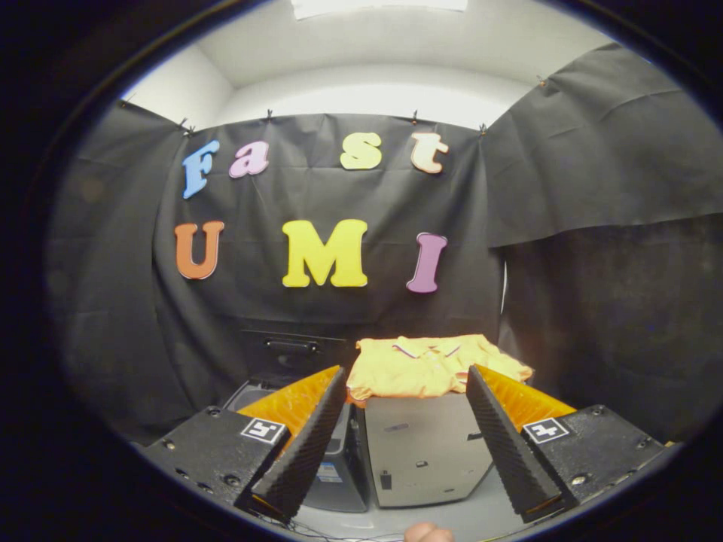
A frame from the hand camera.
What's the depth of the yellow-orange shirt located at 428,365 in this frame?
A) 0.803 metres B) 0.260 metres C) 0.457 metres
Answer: C
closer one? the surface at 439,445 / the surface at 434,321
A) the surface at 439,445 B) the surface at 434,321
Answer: A
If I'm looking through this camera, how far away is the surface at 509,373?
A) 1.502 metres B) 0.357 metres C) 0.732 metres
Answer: B
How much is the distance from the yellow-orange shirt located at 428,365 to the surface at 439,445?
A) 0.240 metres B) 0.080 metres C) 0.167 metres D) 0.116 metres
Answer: A
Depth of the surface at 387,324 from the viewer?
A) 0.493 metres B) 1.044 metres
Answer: B
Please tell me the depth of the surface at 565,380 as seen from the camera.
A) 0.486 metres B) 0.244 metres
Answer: A
